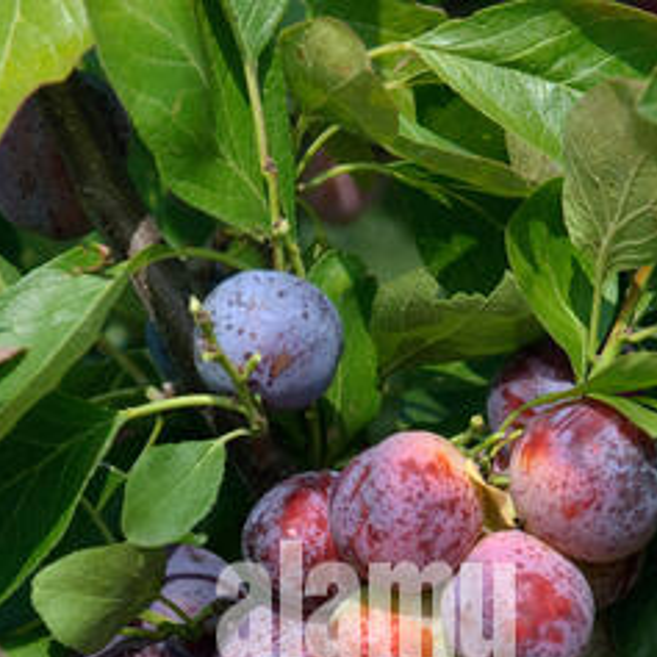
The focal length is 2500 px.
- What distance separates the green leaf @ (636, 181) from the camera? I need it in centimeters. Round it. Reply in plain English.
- The distance between the lens and the green leaf @ (636, 181) is 57 cm.
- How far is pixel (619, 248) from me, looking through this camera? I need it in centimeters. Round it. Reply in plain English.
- The estimated depth of pixel (619, 248) from the camera is 59 cm.
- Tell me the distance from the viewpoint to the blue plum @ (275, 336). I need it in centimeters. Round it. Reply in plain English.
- The camera is separated from the blue plum @ (275, 336) by 59 cm.
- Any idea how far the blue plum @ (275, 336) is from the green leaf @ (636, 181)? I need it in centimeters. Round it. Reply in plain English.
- As the crow flies, the blue plum @ (275, 336) to the green leaf @ (636, 181) is 9 cm.
